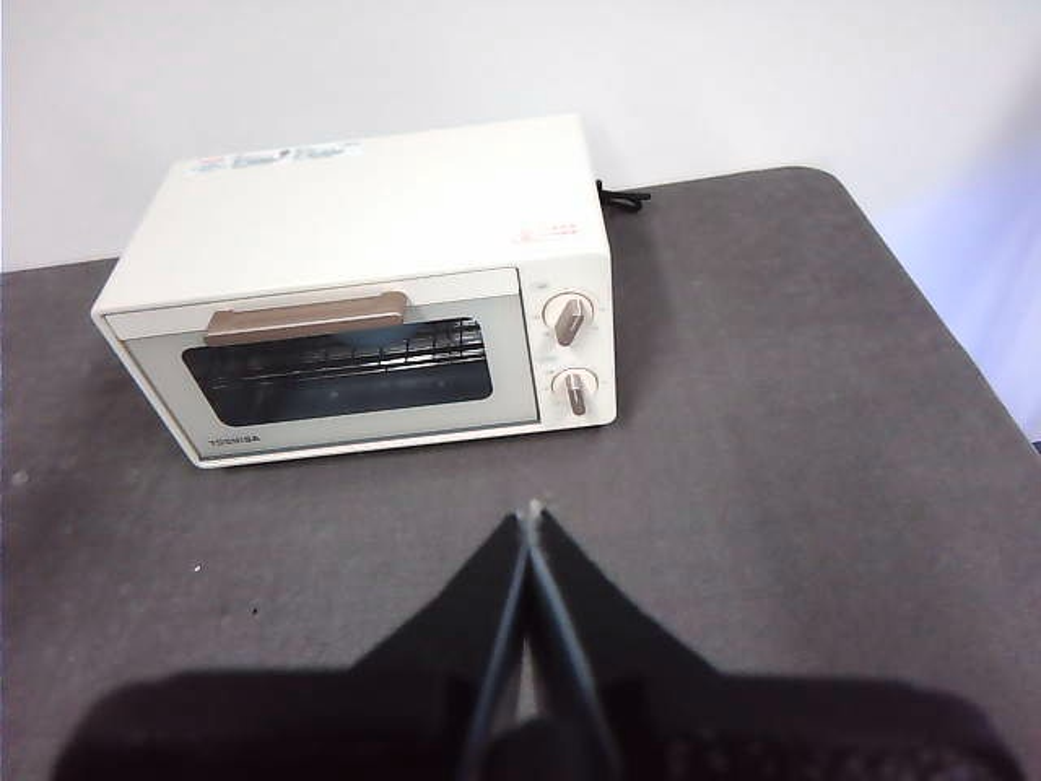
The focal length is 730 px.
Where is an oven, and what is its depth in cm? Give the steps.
Location: (357, 275)
Endpoints: (97, 324), (611, 268)
Span in the image = √((611 − 97)² + (324 − 268)²) = 517 px
Actual span ≈ 35.6 cm
Depth = focal length × actual span / span in the image = 730 × 35.6 / 517 = 50.3 cm
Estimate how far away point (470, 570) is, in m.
0.104
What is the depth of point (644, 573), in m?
0.552
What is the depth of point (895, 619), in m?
0.511
